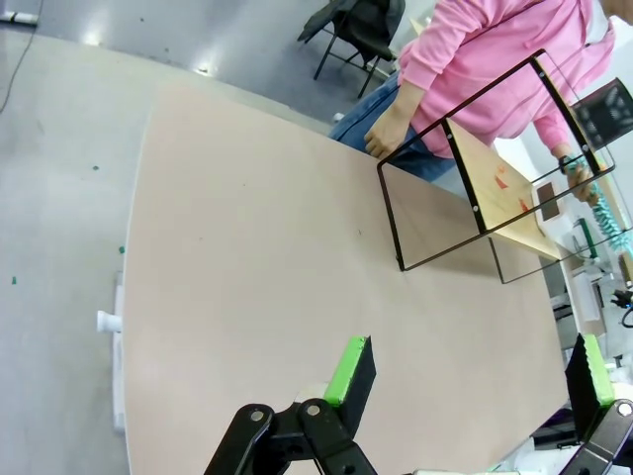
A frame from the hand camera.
The camera depth at the surface at [80, 179] is 1033 mm.
The camera depth at the surface at [77, 420] is 773 mm.
The camera depth at the surface at [76, 102] is 1097 mm.
